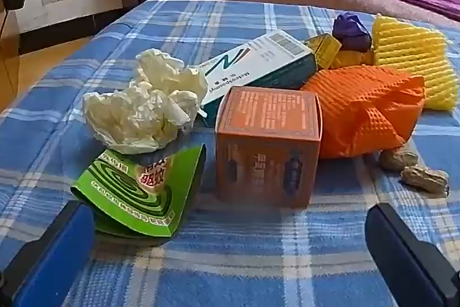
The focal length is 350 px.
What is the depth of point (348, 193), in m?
0.18
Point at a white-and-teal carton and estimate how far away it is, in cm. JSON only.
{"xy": [259, 66], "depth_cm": 23.7}
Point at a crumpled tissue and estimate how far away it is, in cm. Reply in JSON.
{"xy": [145, 106], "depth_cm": 19.7}
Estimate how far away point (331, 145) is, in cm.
18.0
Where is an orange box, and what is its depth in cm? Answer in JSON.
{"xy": [267, 152], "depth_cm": 15.4}
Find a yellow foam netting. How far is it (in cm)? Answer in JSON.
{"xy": [413, 61], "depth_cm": 26.1}
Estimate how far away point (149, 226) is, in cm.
15.2
